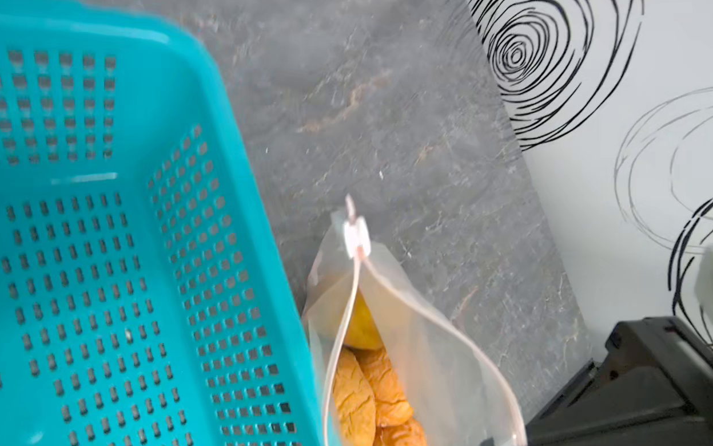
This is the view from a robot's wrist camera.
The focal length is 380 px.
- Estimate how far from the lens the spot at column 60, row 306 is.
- roughly 21 centimetres
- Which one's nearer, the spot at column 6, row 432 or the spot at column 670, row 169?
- the spot at column 6, row 432
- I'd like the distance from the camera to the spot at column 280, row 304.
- roughly 20 centimetres
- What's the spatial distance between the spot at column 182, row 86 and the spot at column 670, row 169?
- roughly 66 centimetres
